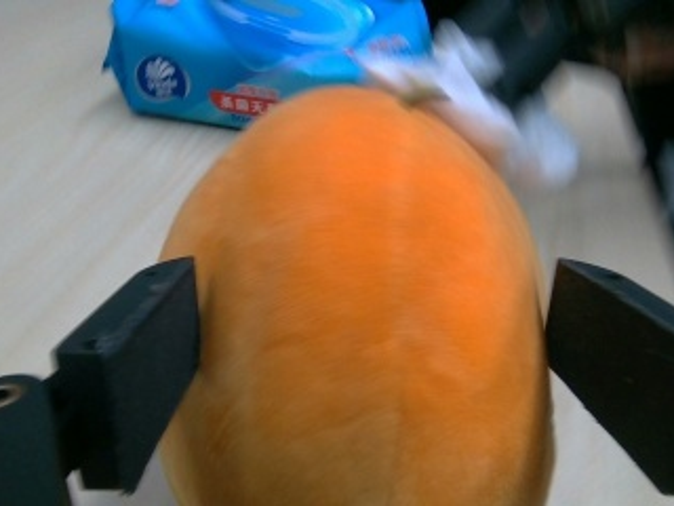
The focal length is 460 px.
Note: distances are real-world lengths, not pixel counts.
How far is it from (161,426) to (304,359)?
0.026 metres

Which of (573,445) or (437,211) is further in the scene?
(573,445)

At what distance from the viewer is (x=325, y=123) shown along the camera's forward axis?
9.7 centimetres

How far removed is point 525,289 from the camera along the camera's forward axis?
0.094 metres

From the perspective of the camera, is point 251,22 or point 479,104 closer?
point 479,104

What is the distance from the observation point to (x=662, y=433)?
0.069 metres

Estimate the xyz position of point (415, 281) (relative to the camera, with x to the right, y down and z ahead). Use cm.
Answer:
(1.4, 0.5, 8.0)

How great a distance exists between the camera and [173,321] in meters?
0.078

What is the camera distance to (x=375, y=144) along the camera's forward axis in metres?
0.092

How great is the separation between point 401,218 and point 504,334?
2.8cm

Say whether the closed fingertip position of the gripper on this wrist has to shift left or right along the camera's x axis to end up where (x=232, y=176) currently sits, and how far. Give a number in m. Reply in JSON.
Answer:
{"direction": "left", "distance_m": 0.031}

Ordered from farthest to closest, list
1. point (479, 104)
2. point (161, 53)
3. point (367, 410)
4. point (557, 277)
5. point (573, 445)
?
point (161, 53) → point (573, 445) → point (479, 104) → point (557, 277) → point (367, 410)

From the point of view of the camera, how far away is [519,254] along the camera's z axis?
3.80 inches

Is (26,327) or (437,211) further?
(26,327)

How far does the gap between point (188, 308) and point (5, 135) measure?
0.915ft

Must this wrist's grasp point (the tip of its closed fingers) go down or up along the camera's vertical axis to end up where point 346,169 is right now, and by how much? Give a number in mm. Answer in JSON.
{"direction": "up", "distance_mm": 24}

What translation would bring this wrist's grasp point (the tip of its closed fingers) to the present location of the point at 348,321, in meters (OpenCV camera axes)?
(-0.007, 0.004, -0.037)

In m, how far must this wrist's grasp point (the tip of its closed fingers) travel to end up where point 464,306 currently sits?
0.036

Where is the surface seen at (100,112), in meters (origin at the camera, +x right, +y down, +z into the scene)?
(-0.161, -0.095, 0.308)

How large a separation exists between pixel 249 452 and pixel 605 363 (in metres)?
0.064

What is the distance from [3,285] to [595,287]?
0.231m

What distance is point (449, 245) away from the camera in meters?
0.084

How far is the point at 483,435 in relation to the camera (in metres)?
0.075

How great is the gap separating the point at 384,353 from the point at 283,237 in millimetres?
28

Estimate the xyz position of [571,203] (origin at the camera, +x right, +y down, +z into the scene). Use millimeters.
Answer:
(144, -30, 281)

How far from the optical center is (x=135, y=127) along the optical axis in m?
0.298

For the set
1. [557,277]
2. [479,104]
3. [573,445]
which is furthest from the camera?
[573,445]
